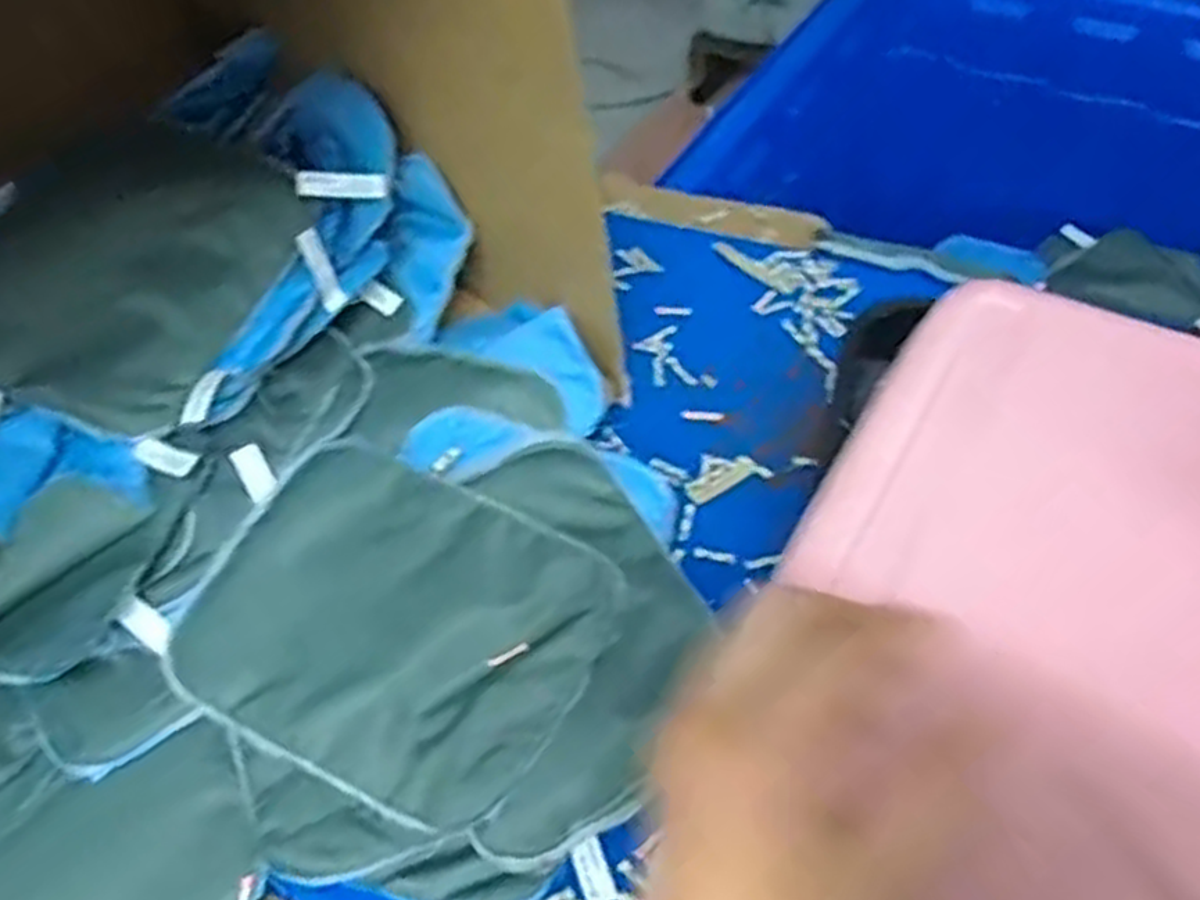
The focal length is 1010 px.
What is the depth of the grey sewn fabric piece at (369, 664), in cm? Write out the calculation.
Opposite edges: (235, 543), (562, 720)
Real size ≈ 20.8 cm
Size in the image = √((562 - 235)² + (720 - 543)²) = 372 px
Depth = focal length × real size / size in the image = 1010 × 20.8 / 372 = 56.5 cm
